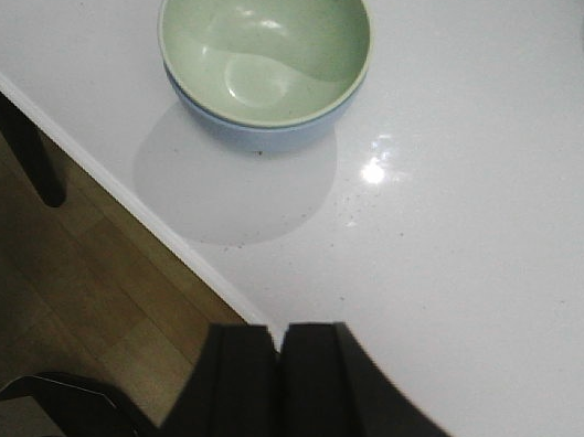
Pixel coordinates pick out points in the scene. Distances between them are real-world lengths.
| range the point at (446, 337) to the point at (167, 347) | 85 cm |
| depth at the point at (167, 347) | 109 cm |
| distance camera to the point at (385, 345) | 33 cm |
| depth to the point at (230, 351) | 10 cm |
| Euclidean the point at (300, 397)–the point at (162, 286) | 110 cm |
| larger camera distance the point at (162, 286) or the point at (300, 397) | the point at (162, 286) |
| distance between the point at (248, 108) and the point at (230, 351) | 31 cm |
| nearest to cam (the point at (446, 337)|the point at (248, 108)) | the point at (446, 337) |
